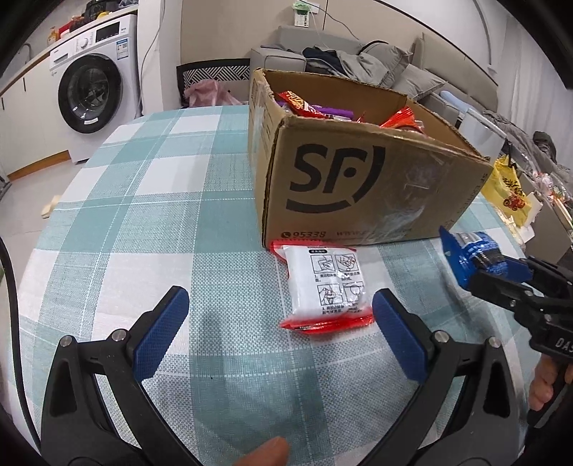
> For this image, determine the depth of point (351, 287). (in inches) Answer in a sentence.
The photo places point (351, 287) at a depth of 6.0 inches.
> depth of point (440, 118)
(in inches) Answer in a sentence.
In camera coordinates, point (440, 118) has a depth of 8.5 inches.
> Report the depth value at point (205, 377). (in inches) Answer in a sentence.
Measured from the camera, point (205, 377) is 4.8 inches away.
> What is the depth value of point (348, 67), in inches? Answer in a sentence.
The camera's distance to point (348, 67) comes out to 48.6 inches.
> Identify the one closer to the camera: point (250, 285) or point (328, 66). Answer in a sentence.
Comparing how far point (250, 285) and point (328, 66) are from the camera, the nearer is point (250, 285).
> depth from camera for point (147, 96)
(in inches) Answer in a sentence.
Seen from the camera, point (147, 96) lies at a depth of 42.3 inches.
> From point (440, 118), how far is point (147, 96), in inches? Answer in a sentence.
The distance from point (440, 118) to point (147, 96) is 60.8 inches.
